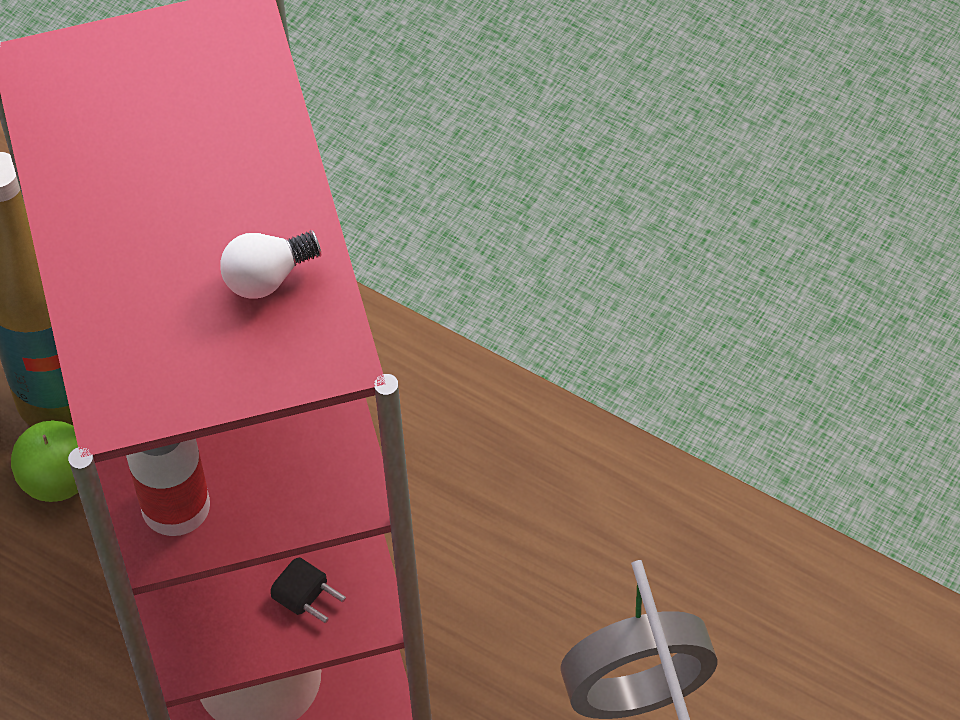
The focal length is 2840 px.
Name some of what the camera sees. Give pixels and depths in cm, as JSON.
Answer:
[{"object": "plug", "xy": [302, 588], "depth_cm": 189.1}]

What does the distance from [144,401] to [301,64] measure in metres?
1.656

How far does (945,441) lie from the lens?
9.669 ft

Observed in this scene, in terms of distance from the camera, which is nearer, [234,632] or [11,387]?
[234,632]

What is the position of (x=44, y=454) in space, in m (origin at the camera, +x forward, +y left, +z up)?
(2.110, 0.323, -0.070)

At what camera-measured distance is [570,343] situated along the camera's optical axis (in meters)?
3.020

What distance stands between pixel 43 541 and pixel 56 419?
0.095m

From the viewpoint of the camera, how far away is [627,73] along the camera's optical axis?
3.200m

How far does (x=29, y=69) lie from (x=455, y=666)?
1.935 feet

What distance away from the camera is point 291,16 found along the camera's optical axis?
325.4cm

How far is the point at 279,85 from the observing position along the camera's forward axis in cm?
171.2

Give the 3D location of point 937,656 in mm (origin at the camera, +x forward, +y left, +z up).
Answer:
(2068, -333, -216)

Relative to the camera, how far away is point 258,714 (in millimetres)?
2013

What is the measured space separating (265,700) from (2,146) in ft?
1.903

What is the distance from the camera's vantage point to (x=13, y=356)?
2.092m

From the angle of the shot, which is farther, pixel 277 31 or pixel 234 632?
pixel 234 632

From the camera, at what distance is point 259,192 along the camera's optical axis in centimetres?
167.3

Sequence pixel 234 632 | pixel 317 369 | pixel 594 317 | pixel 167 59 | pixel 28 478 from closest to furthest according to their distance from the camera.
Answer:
pixel 317 369, pixel 167 59, pixel 234 632, pixel 28 478, pixel 594 317
